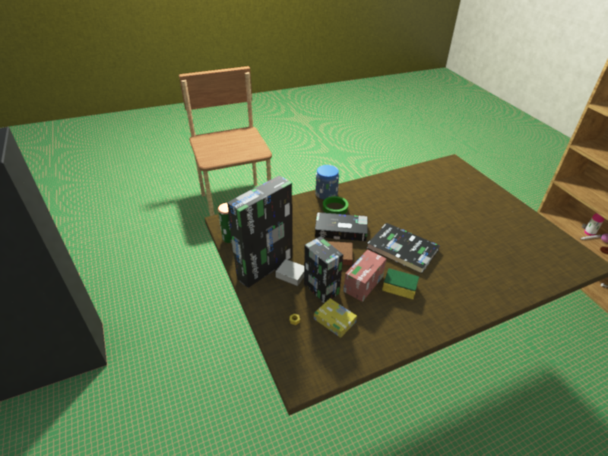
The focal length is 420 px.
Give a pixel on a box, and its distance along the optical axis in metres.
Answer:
(364, 275), 1.210 metres

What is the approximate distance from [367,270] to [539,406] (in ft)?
3.997

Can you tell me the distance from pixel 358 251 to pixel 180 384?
107.7 centimetres

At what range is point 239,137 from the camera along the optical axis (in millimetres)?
2699

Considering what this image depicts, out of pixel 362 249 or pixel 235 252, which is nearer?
pixel 235 252

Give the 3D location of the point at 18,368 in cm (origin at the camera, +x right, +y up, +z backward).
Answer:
(-118.0, -58.3, -175.4)

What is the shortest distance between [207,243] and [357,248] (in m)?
1.422

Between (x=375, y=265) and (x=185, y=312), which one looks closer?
(x=375, y=265)

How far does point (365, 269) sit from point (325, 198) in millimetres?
434

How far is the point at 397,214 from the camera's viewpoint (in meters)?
1.554

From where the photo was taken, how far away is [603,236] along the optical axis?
2285 millimetres

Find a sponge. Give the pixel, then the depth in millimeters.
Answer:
(400,283), 1237 millimeters

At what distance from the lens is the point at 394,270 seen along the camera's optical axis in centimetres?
127.9

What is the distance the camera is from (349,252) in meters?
1.359

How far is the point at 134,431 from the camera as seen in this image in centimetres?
173.2

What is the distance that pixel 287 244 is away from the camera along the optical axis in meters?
1.315

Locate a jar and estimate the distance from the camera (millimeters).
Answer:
[327,182], 1559 millimeters

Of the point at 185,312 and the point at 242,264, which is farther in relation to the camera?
the point at 185,312

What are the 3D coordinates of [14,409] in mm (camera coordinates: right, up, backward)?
(-1229, -768, -1797)

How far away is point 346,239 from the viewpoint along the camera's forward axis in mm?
1442
